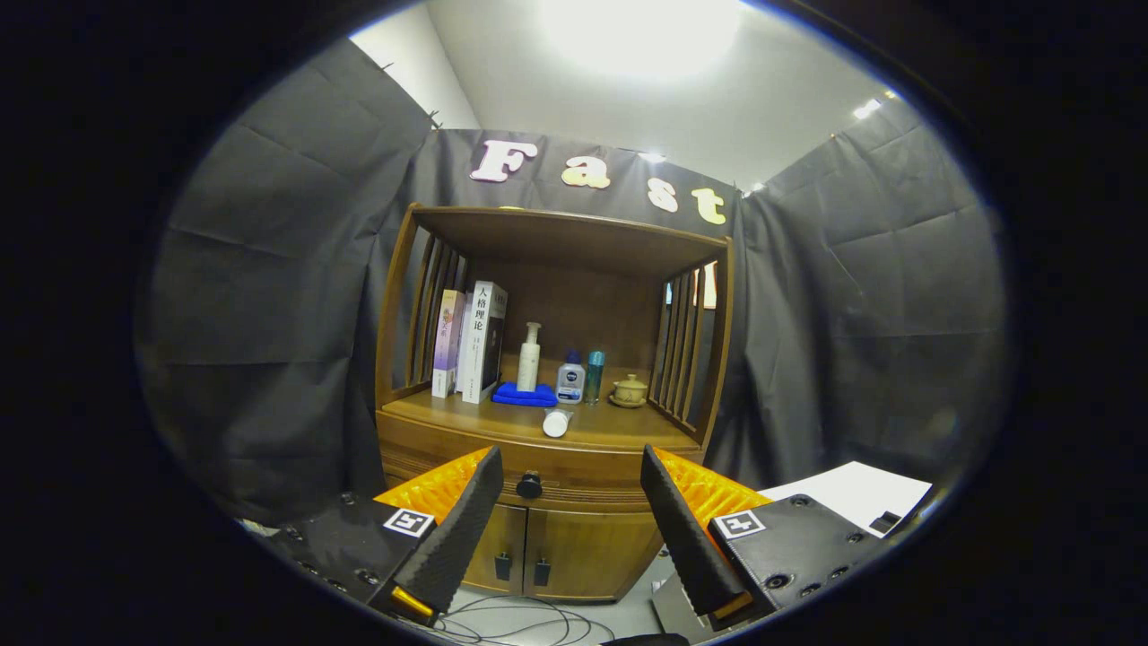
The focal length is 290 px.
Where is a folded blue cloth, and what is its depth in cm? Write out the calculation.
Position in the image: (525, 395)
Edge pixels: (495, 392), (556, 396)
Size in pixels = √((556 - 495)² + (396 - 392)²) = 61 px
Real size ≈ 13.0 cm
Depth = focal length × real size / size in pixels = 290 × 13.0 / 61 = 61.8 cm
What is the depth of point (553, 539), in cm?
37.9
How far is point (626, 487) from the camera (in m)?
0.392
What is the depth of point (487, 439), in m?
0.383
